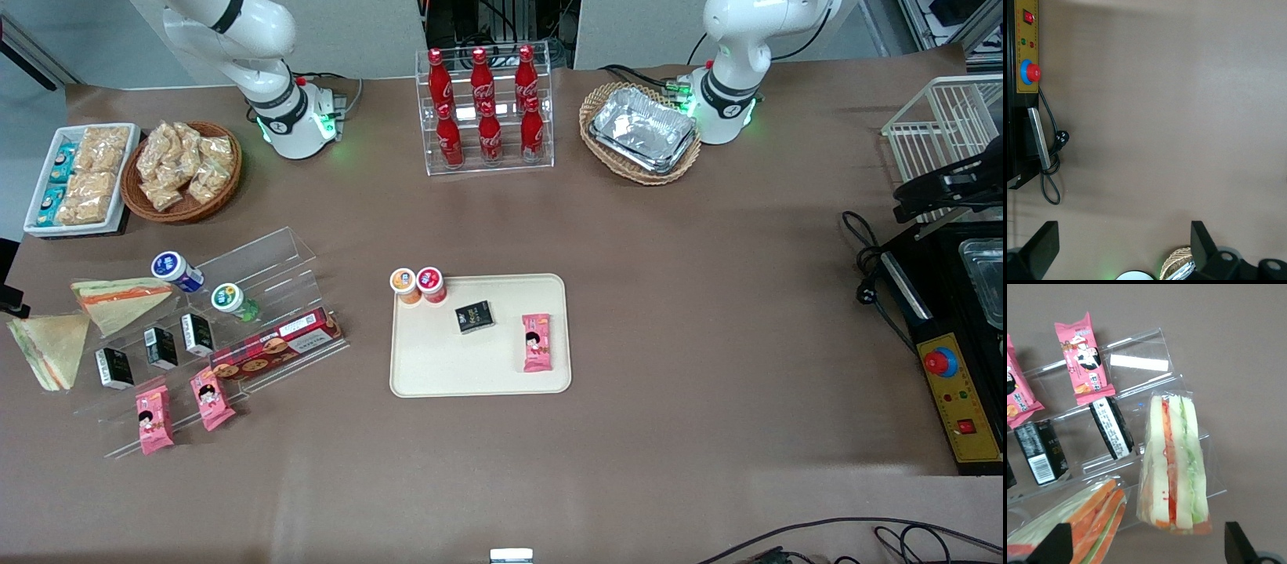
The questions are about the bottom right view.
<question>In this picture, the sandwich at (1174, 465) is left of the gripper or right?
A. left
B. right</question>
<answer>B. right</answer>
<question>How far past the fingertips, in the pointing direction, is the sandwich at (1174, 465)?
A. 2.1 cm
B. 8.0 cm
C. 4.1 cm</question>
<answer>B. 8.0 cm</answer>
